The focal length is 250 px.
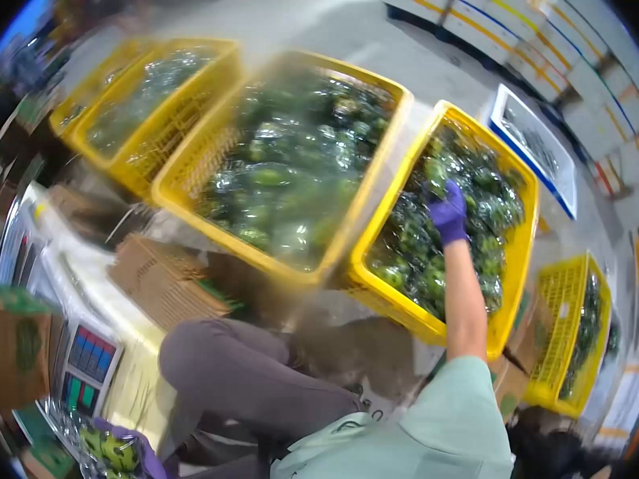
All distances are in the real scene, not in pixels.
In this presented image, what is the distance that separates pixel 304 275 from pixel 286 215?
173mm

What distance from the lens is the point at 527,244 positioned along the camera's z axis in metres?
0.490

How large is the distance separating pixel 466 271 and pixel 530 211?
426 millimetres

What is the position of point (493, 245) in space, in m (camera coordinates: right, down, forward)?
(0.497, 0.014, 0.572)

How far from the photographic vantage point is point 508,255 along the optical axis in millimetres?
523

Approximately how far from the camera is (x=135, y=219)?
67.4 centimetres

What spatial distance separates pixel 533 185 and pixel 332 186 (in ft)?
2.137

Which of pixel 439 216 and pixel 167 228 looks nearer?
pixel 439 216

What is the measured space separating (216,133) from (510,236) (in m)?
0.861

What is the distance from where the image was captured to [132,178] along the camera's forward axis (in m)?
0.511

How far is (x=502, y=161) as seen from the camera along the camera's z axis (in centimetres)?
58.6

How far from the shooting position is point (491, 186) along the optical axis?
620 millimetres

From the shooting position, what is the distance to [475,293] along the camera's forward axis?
33.7 cm

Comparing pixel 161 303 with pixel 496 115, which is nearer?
pixel 161 303

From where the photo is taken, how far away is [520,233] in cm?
53.0

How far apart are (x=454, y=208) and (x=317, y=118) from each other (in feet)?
1.420

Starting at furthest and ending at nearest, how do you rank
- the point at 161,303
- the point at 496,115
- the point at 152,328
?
the point at 496,115 → the point at 161,303 → the point at 152,328

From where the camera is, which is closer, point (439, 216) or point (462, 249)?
point (462, 249)

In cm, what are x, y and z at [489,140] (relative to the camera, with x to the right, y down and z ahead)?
(53.2, -31.1, 58.6)

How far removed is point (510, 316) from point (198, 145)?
0.840 meters

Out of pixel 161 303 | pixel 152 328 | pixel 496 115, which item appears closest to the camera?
pixel 152 328

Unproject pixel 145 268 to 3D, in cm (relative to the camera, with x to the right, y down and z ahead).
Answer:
(-38.1, 6.1, 43.8)

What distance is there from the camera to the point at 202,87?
1.953 ft
